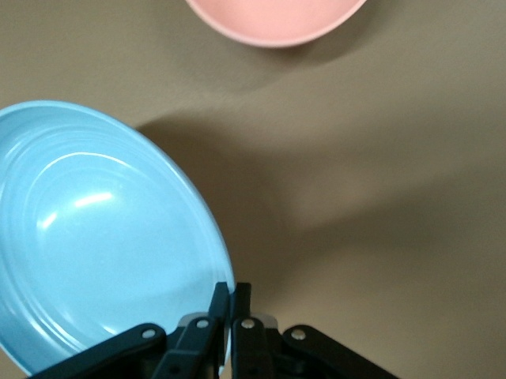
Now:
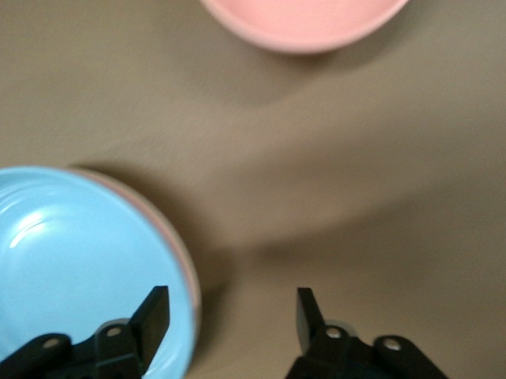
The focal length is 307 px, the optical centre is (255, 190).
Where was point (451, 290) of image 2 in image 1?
[411, 259]
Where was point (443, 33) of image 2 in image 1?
[409, 26]
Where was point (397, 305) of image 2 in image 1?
[362, 271]
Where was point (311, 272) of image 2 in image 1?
[288, 239]
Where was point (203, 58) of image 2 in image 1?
[194, 48]
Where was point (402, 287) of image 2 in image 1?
[367, 254]
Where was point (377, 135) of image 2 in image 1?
[347, 119]
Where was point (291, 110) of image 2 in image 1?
[271, 96]
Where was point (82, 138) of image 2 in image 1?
hidden
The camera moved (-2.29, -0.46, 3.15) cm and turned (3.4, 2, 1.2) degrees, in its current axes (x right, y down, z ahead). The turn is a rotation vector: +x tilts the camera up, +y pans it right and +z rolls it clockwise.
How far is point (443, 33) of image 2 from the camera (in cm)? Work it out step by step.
Match in image 1: (409, 26)
Lens distortion: small
Without the rotation = (409, 26) rotated by (-3.4, -2, -1.2) degrees = (388, 48)
Disparity in x = 388 − 443 = -55 px
Pixels from centre = 388 − 255 = 133 px
Depth = (focal length × move right − pixels from centre × move ahead) ÷ disparity = (307 × (-2.29) − 133 × 3.15) ÷ (-55) = (-703.03 − 418.95) ÷ (-55) = -1121.98 ÷ (-55) = 20.4 cm
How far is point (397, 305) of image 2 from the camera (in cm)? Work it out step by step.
Match in image 1: (362, 271)
Lens distortion: small
Without the rotation = (362, 271) rotated by (-3.4, -2, -1.2) degrees = (354, 288)
Disparity in x = 354 − 397 = -43 px
Pixels from centre = 354 − 255 = 99 px
Depth = (focal length × move right − pixels from centre × move ahead) ÷ disparity = (307 × (-2.29) − 99 × 3.15) ÷ (-43) = (-703.03 − 311.85) ÷ (-43) = -1014.88 ÷ (-43) = 23.6 cm
